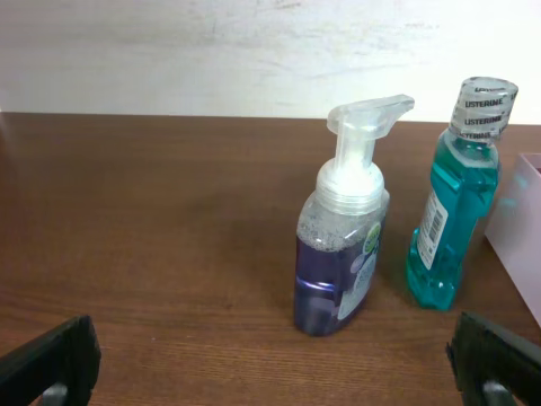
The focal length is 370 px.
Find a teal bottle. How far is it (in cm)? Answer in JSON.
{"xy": [466, 164], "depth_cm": 23.2}
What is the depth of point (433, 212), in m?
0.27
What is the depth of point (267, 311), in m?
0.29
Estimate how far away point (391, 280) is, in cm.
31.8
